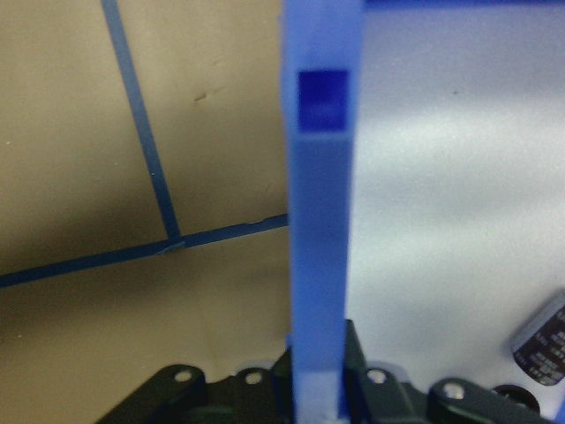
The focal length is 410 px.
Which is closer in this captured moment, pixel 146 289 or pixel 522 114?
pixel 522 114

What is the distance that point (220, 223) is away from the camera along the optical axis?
12.48 inches

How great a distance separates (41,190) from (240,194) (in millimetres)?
146

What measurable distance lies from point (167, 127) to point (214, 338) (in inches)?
6.88

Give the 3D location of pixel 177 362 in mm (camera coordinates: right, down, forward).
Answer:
(-93, 129, 351)

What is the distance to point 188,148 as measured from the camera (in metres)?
0.301

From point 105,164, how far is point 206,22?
124 mm

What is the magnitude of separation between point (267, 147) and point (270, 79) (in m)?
0.048

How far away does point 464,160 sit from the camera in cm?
19.7

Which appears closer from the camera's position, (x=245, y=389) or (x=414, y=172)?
(x=245, y=389)

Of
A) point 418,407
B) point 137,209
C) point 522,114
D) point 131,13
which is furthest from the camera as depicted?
point 137,209

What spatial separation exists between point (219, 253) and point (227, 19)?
170 mm

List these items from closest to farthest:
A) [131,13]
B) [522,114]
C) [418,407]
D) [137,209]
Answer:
[418,407], [522,114], [131,13], [137,209]

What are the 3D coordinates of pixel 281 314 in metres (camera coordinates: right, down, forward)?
(-0.004, 0.085, 0.340)

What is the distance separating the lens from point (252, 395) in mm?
104

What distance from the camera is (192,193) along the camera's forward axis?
309 millimetres

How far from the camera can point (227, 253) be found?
32.3cm

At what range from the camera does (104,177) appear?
30.2cm

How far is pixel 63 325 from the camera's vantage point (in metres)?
0.327

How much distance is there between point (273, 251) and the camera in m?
0.326

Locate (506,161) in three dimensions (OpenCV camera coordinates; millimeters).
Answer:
(107, -25, 198)

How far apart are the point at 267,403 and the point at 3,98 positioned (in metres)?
0.292

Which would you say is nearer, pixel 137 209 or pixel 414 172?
pixel 414 172
